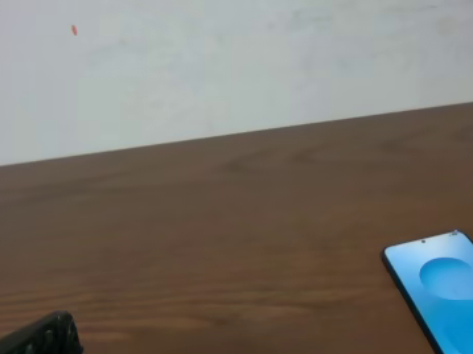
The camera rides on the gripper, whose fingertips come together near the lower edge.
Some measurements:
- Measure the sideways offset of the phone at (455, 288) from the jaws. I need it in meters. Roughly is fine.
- Right 0.12 meters
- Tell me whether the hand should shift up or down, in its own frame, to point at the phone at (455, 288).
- Down
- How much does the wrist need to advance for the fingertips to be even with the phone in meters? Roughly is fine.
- 0.18 meters
